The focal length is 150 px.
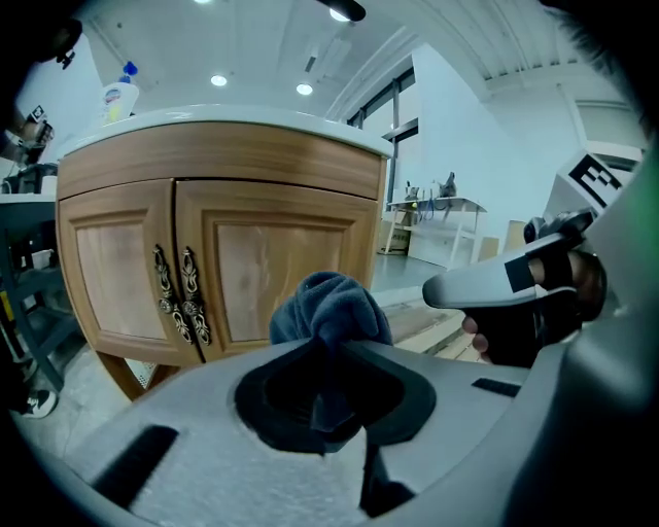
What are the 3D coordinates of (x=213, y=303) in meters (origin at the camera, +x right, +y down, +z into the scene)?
(-0.154, 0.057, 0.177)

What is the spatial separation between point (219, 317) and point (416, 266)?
188.1cm

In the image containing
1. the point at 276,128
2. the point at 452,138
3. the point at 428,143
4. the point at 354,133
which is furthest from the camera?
the point at 428,143

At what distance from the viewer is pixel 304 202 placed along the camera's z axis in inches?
7.47

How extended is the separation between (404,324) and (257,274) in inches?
28.76

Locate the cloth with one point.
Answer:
[332, 306]

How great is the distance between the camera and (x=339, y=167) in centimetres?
19.5

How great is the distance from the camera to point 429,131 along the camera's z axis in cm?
184.4

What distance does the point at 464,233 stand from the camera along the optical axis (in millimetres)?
1257

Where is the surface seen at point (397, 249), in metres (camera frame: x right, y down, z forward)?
(1.065, -0.174, 2.287)

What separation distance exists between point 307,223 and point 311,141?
0.110 m

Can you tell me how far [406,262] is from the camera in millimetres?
1770

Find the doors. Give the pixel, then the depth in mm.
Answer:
[263, 262], 198 mm

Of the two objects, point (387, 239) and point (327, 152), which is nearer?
point (327, 152)

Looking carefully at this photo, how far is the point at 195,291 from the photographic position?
0.161m

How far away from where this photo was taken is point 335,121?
0.169 m

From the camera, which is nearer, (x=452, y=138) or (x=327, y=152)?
(x=327, y=152)

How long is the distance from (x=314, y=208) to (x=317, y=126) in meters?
0.111

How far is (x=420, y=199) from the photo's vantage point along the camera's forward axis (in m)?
1.535
